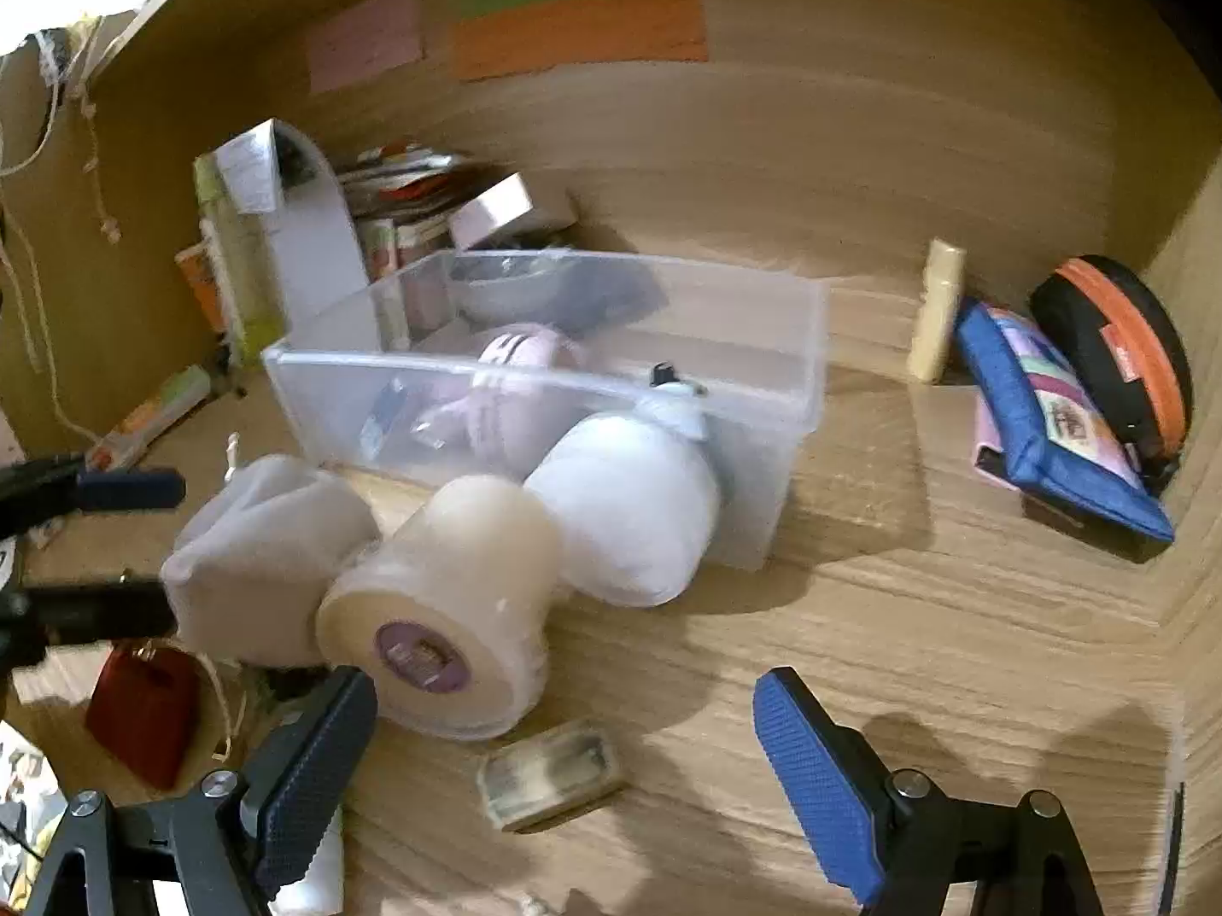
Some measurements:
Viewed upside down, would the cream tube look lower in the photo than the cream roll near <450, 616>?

Yes

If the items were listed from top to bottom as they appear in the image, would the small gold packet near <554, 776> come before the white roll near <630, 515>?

No

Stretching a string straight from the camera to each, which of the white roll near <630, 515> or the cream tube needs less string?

The white roll

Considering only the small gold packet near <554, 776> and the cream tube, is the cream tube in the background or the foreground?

The background

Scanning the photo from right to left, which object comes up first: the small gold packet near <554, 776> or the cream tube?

The cream tube

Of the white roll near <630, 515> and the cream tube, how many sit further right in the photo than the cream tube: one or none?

None

